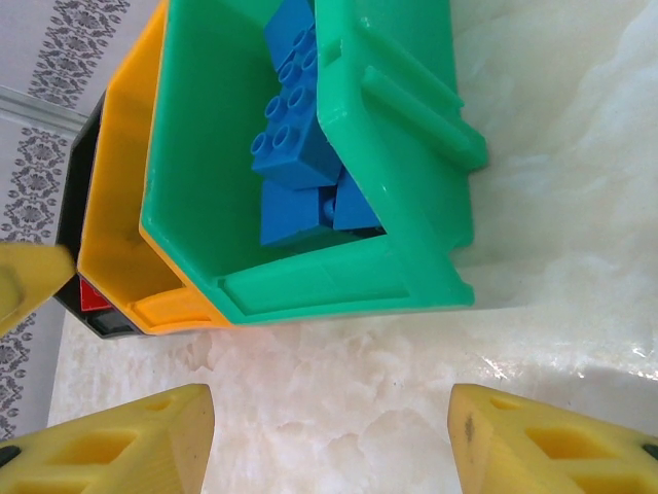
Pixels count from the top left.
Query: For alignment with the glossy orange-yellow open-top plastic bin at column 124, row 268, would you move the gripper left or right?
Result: I'm going with left.
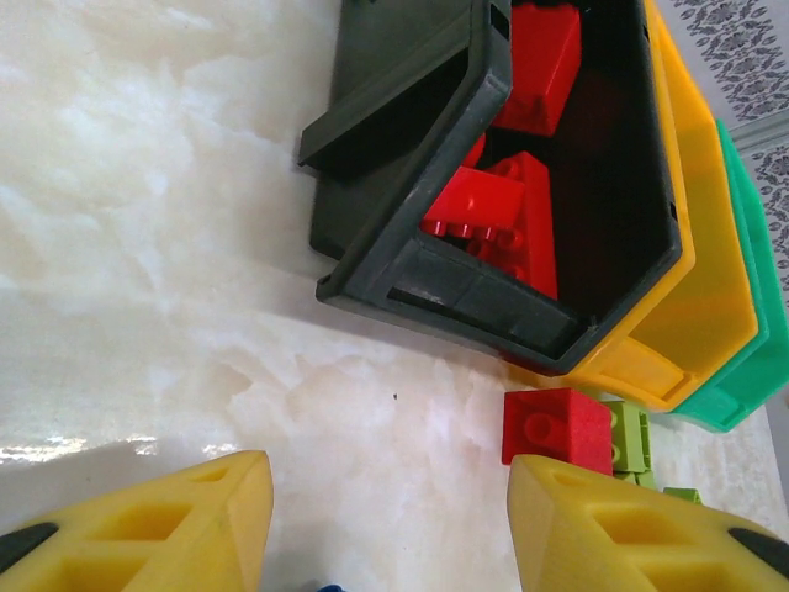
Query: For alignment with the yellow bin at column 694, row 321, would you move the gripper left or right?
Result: I'm going with right.
